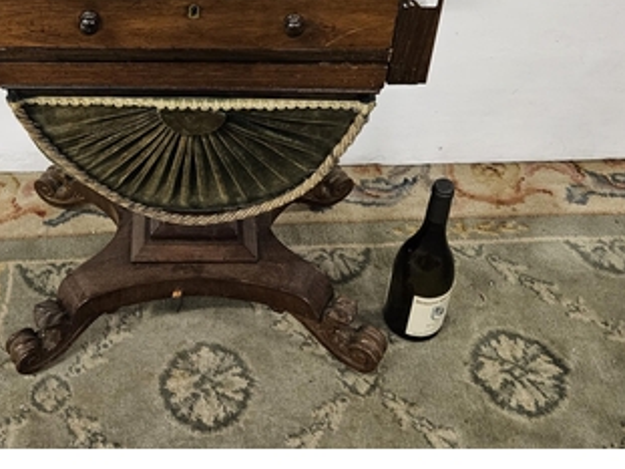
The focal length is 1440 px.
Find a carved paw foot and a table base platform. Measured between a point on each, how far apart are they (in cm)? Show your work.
Carved paw foot: at (348, 337), depth: about 204.8 cm
Table base platform: at (191, 276), depth: about 206.3 cm
Offset in the image plane: about 23.9 cm
Depth offset = 206.3 - 204.8 = 1.5 cm
Total distance = sqrt(offset in the image plane^2 + depth offset^2) = sqrt(23.9^2 + 1.5^2) = 23.9 cm
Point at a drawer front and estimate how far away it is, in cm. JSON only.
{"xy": [195, 21], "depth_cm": 164.2}
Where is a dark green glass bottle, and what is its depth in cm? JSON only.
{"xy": [423, 272], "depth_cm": 205.6}
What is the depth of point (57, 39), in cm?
166.3
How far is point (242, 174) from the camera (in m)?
1.913
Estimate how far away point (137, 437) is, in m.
1.980
